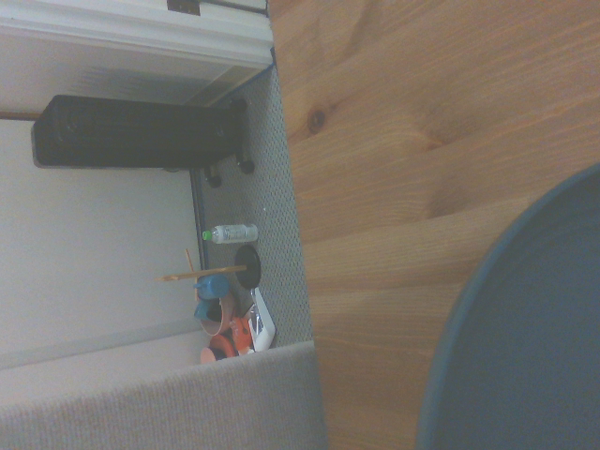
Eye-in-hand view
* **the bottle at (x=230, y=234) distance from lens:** 151 cm.
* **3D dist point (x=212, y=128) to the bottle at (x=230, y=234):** 29 cm.
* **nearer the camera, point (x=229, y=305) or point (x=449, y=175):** Point (x=449, y=175).
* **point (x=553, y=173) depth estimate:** 31 cm.
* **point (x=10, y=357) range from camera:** 143 cm.
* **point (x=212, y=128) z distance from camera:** 153 cm.
